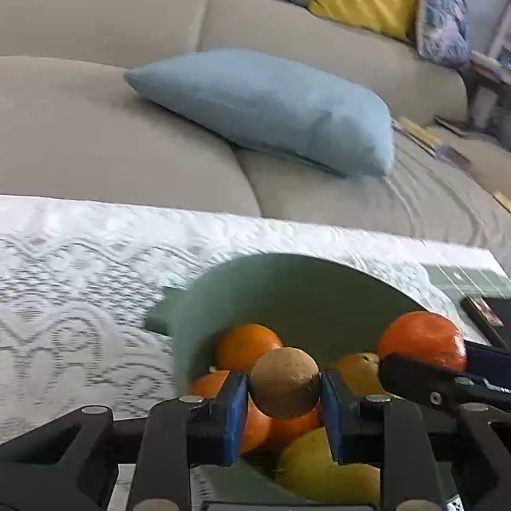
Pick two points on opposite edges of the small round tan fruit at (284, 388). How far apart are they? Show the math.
Physical size ≈ 2.5 cm
Edges: (284, 347), (284, 419)
Size in pixels = 419 − 347 = 72 px
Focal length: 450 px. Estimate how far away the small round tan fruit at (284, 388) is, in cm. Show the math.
Depth = focal length × physical size ÷ size in pixels = 450 × 2.5 ÷ 72 = 15.6 cm
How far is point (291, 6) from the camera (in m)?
1.104
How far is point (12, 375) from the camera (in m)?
0.242
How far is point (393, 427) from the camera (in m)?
0.092
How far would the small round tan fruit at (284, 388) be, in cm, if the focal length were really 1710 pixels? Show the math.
Depth = focal length × physical size ÷ size in pixels = 1710 × 2.5 ÷ 72 = 59.4 cm
